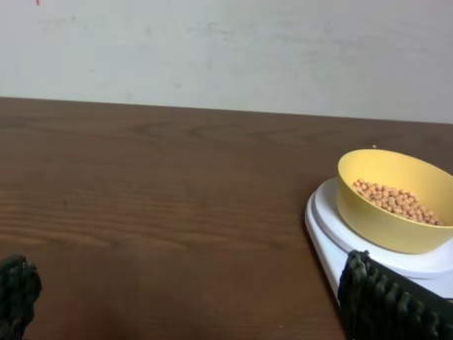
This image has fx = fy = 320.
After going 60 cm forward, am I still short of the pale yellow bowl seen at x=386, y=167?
No
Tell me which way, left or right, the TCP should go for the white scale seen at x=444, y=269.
right
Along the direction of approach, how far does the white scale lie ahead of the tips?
Still 13.5 cm.
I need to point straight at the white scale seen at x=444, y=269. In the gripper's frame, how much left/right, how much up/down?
It's 21.7 cm right and 13.2 cm down in the gripper's frame.
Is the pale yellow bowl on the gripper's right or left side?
Right, as far as I can tell.
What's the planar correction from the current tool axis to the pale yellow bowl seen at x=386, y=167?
Go 21.3 cm right and 8.7 cm down.
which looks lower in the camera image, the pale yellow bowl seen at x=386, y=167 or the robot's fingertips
In the camera image, the robot's fingertips appear lower than the pale yellow bowl seen at x=386, y=167.
